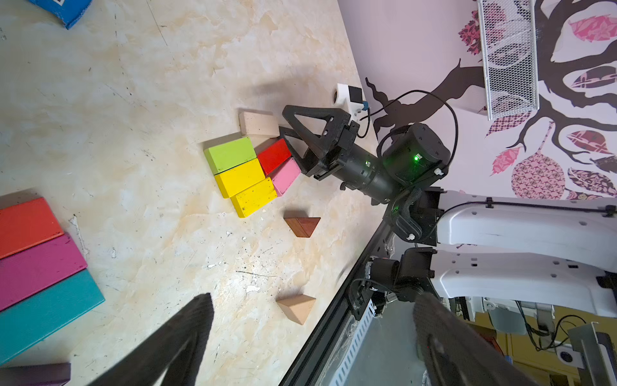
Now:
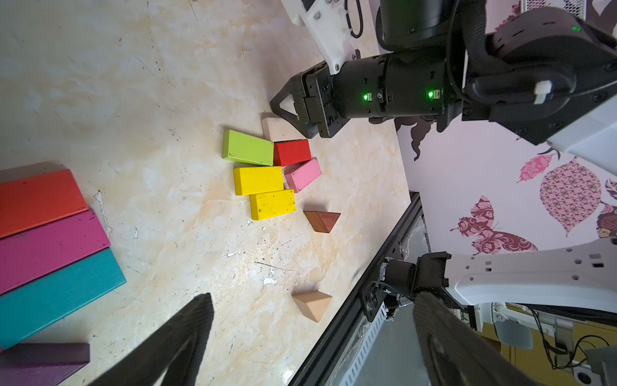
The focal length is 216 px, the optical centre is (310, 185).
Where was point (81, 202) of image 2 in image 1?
[56, 227]
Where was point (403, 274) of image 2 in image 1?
[387, 271]
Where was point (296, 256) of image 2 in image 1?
[278, 262]
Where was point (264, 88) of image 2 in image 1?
[238, 103]
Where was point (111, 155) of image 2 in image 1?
[85, 179]
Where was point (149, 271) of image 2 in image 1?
[128, 288]
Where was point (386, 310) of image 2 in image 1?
[374, 307]
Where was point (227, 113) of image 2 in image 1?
[201, 130]
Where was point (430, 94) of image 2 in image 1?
moved
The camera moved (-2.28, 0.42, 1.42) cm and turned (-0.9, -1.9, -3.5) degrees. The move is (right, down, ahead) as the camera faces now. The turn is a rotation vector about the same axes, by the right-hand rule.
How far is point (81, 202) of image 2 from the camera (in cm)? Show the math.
Match in image 1: (56, 227)
Lens distortion: small
Corrected for the turn = (56, 227) rotated by (0.9, 1.9, 3.5) degrees = (71, 207)
Shift in x = 71 - 81 = -10 px
Pixels from centre = 71 - 310 = -239 px
Depth = (focal length · move right - pixels from centre · move ahead) / shift = (216 · (-2.28) - (-239) · 1.42) / (-10) = (-492.48 - (-339.38)) / (-10) = -153.1 / (-10) = 15.3 cm
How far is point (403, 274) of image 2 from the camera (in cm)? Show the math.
Match in image 1: (387, 271)
Lens distortion: small
Corrected for the turn = (387, 271) rotated by (0.9, 1.9, 3.5) degrees = (389, 273)
Shift in x = 389 - 403 = -14 px
Pixels from centre = 389 - 310 = 79 px
Depth = (focal length · move right - pixels from centre · move ahead) / shift = (216 · (-2.28) - 79 · 1.42) / (-14) = (-492.48 - 112.18) / (-14) = -604.66 / (-14) = 43.2 cm
